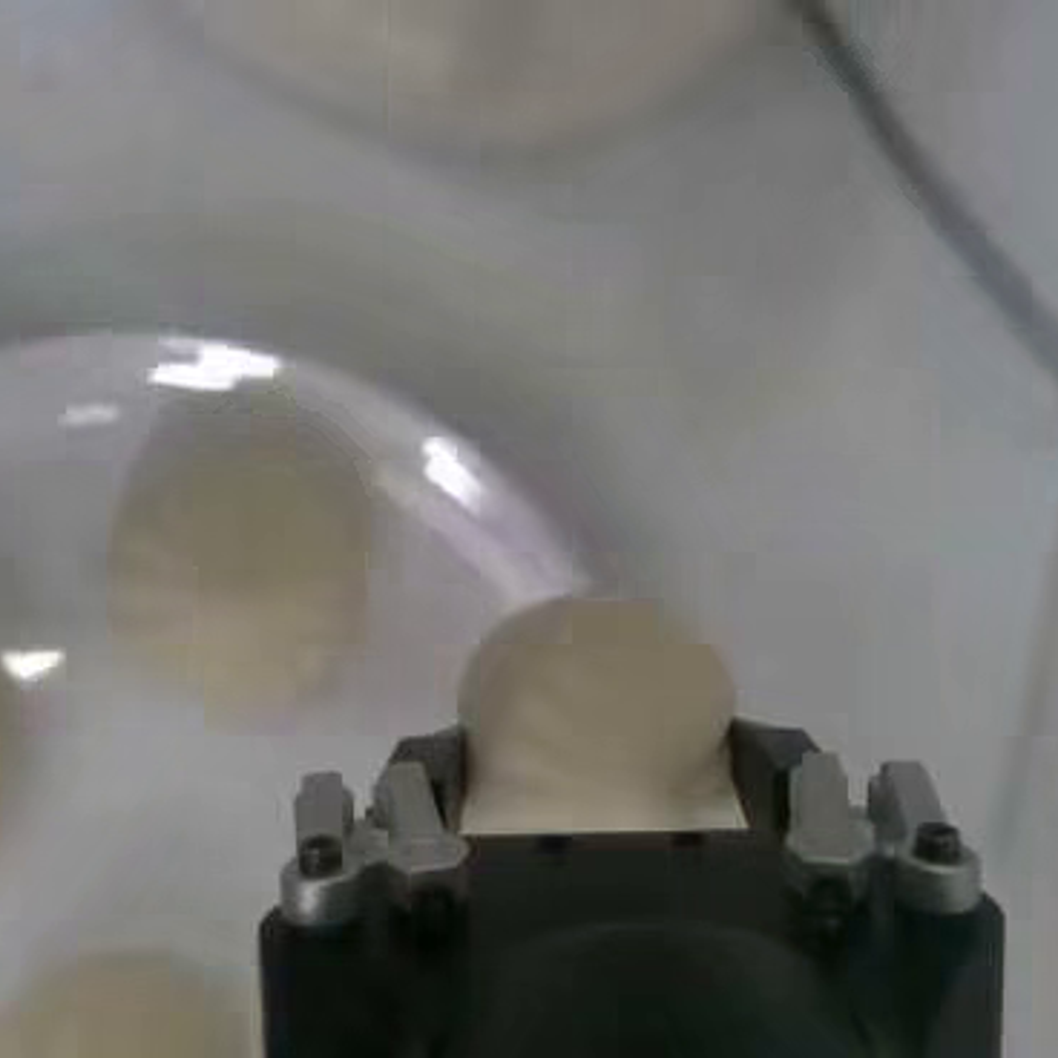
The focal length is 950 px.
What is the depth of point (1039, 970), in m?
0.404
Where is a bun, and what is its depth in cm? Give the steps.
Location: (599, 700)
Edges: (461, 717), (731, 710)
Size in the image = √((731 - 461)² + (717 - 710)²) = 270 px
Physical size ≈ 6.6 cm
Distance = focal length × physical size / size in the image = 950 × 6.6 / 270 = 23.2 cm
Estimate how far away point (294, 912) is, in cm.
14.8
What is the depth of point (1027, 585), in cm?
41.3
